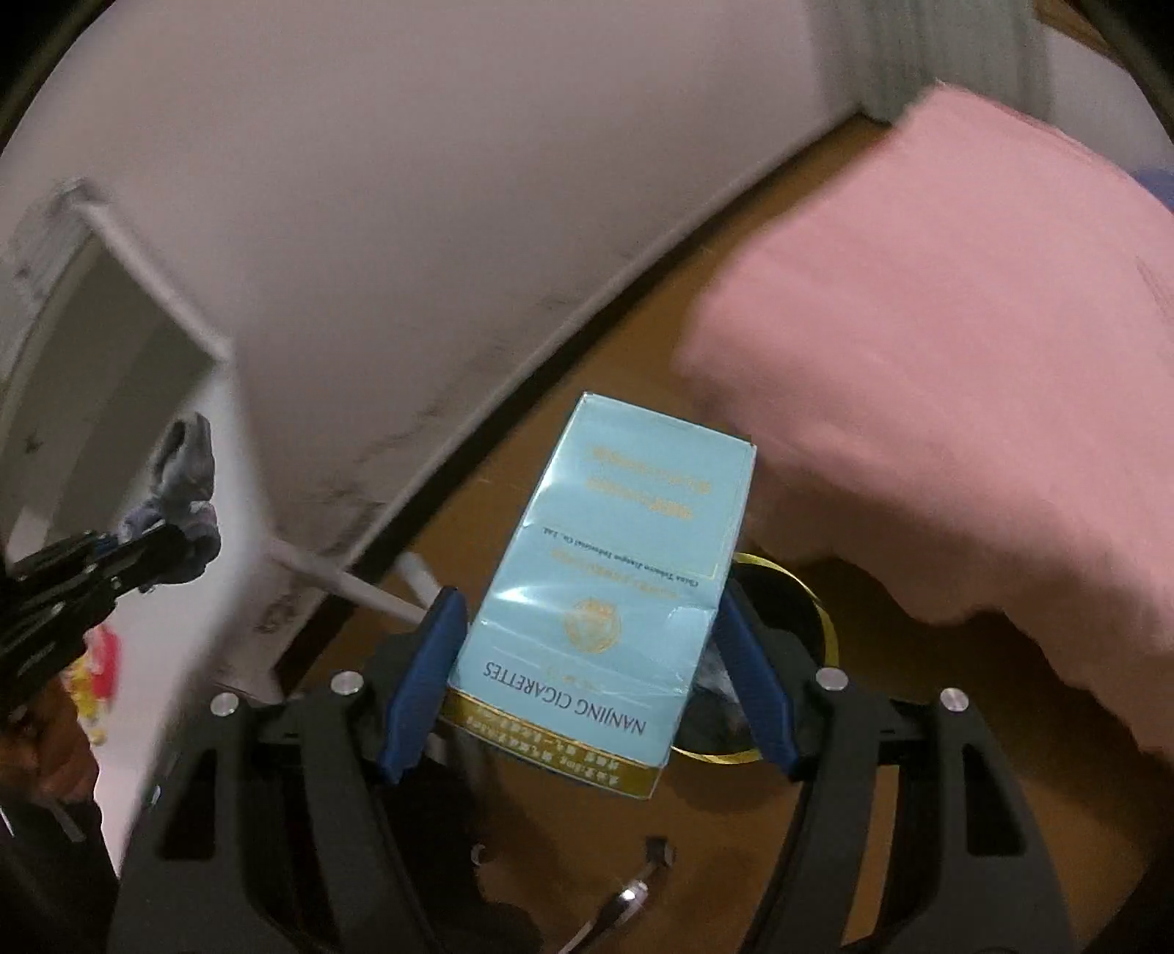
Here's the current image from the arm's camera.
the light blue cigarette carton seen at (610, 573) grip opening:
0.05 m
